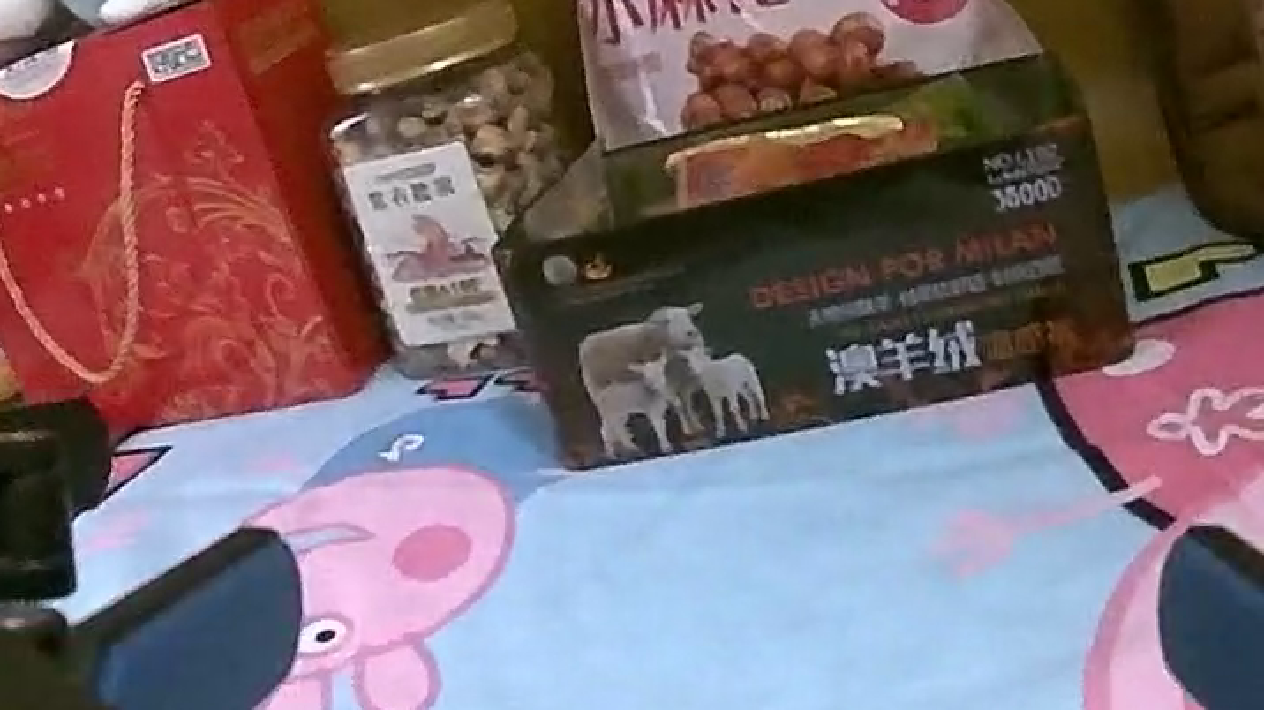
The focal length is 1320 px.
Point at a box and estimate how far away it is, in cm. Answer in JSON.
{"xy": [959, 260], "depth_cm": 40.9}
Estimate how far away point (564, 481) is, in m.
0.45
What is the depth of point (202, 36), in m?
0.53
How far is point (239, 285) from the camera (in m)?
0.57
